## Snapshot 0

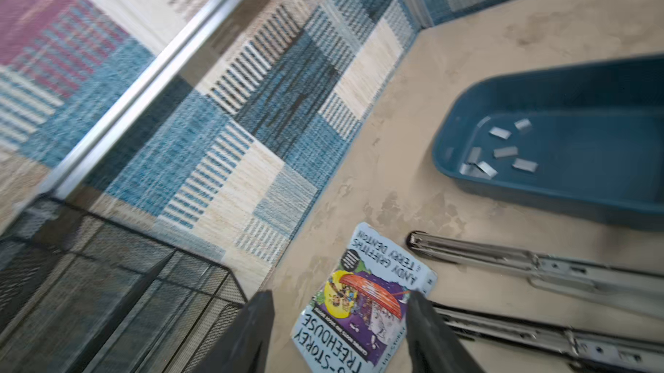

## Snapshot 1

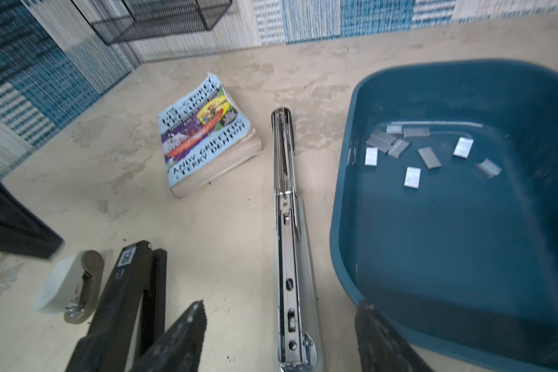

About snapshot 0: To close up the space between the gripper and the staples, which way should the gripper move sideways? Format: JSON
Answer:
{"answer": "right"}
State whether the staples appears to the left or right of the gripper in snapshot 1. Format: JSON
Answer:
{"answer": "right"}
